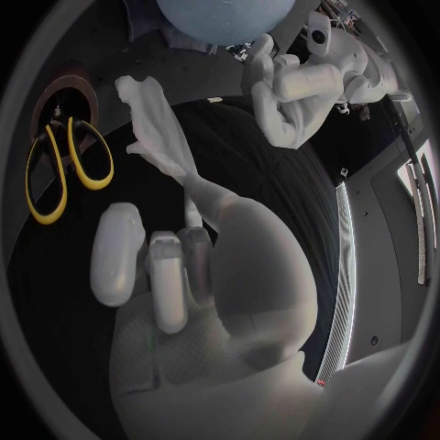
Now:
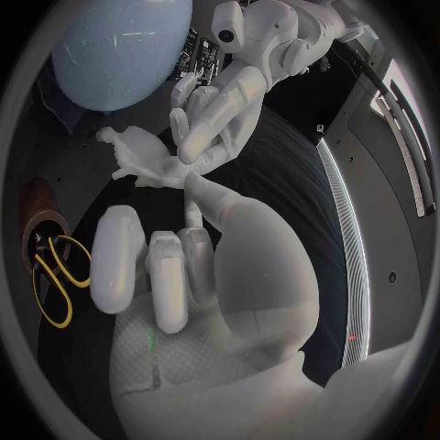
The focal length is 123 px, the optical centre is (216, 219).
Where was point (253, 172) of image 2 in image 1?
[274, 182]
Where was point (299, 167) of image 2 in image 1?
[315, 198]
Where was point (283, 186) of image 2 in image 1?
[298, 208]
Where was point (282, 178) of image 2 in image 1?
[299, 200]
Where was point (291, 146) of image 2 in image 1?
[313, 175]
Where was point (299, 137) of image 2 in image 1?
[322, 171]
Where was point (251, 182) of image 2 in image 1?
[270, 190]
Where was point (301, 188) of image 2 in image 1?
[312, 218]
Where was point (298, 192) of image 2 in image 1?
[309, 220]
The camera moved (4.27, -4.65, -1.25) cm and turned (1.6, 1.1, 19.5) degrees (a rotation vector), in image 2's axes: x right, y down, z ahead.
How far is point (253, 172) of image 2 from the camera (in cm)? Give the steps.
Match in image 1: (274, 182)
Lens distortion: too large to triangulate
Depth by eye: about 85.0 cm
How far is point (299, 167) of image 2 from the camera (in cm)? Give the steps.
Match in image 1: (315, 198)
Lens distortion: too large to triangulate
Depth by eye: about 113.8 cm
